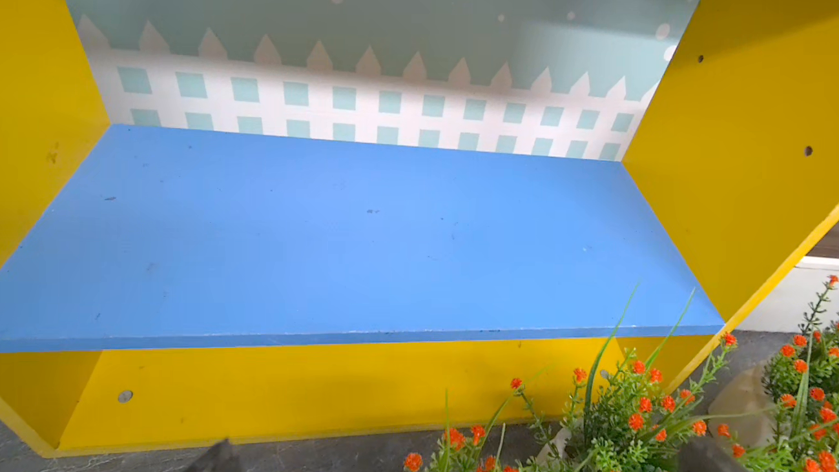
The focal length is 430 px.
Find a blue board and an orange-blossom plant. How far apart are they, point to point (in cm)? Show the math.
Blue board: at (208, 239), depth ~ 30.1 cm
Orange-blossom plant: at (643, 420), depth ~ 25.0 cm
Difference in the image plane ~ 29.6 cm
Depth difference = 30.1 - 25.0 = 5.1 cm
Total distance = sqrt(difference in the image plane**2 + depth difference**2) = sqrt(29.6**2 + 5.1**2) = 30.0 cm
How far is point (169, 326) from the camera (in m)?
0.251
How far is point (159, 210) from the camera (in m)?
0.311
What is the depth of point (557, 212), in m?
0.391
